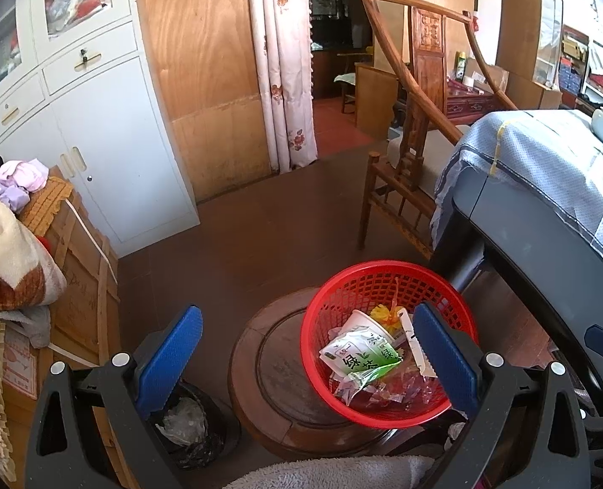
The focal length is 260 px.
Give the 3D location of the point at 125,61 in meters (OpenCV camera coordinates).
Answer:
(-0.623, -0.626, 0.574)

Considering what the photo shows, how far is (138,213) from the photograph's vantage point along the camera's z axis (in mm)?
1015

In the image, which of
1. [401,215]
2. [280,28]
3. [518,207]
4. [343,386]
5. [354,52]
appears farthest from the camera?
[354,52]

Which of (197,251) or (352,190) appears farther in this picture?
(352,190)

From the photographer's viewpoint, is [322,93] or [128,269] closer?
[128,269]

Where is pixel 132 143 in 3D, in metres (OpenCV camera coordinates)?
(-0.663, -0.384, 0.804)

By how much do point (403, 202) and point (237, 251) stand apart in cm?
74.1

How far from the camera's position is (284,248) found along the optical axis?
3.754 feet

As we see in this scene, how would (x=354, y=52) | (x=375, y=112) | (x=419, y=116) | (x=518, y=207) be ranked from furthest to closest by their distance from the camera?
1. (x=354, y=52)
2. (x=375, y=112)
3. (x=419, y=116)
4. (x=518, y=207)

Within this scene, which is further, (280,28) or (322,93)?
(322,93)

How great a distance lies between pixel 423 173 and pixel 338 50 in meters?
2.829

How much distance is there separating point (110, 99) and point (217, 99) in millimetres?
669

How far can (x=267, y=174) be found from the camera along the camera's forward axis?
166.7 cm

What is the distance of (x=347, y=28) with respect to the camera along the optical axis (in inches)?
99.97

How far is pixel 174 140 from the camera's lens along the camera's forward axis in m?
1.192

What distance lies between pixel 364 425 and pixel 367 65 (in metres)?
2.345

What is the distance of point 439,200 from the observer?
284mm

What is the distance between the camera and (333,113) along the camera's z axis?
2342mm

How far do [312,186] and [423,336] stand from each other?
1.424 meters

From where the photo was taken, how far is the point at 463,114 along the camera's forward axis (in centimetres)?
143.3

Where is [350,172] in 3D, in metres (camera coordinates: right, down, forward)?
(0.304, -0.442, 1.547)

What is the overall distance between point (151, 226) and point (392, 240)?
1.129 metres

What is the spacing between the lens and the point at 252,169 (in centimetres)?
159.6
